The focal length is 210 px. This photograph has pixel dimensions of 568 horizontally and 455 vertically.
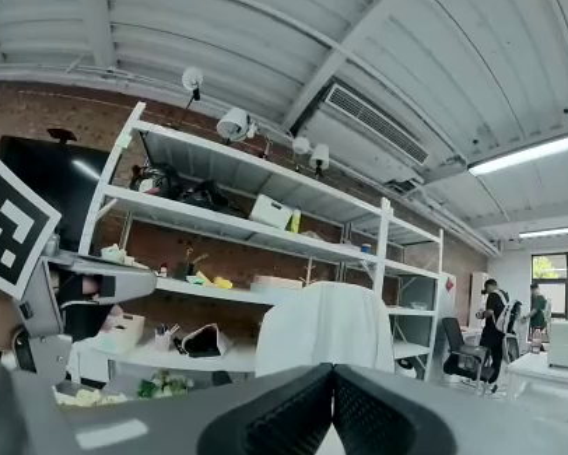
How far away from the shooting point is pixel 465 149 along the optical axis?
5.850 feet

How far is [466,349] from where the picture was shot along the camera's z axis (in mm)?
1415

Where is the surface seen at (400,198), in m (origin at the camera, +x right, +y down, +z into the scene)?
(1.517, -0.434, 2.528)

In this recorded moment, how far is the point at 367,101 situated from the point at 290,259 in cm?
166.6

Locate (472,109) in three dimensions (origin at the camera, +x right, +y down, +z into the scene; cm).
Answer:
(159.4, -116.1, 134.6)

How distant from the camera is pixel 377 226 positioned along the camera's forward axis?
2.057 meters

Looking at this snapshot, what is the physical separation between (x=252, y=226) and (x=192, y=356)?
2.704ft

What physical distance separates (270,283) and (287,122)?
5.255ft

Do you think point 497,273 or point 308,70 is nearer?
point 308,70

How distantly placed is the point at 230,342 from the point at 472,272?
492.1 centimetres

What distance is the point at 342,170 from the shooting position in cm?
232.7

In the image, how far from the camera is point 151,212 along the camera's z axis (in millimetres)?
1412

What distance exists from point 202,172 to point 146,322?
4.085 ft

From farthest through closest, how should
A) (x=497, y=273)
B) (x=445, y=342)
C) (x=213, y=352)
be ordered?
(x=497, y=273), (x=445, y=342), (x=213, y=352)

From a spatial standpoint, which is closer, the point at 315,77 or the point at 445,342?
the point at 315,77

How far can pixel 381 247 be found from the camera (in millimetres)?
1607

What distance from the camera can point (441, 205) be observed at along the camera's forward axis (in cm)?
247.0

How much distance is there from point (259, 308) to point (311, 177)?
55.86 inches

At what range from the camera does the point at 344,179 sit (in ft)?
7.967

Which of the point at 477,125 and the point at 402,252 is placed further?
the point at 402,252

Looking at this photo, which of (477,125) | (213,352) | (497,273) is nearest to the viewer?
(213,352)

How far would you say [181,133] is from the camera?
1.236 metres

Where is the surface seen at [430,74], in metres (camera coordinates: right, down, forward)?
(1.062, -1.282, 1.274)
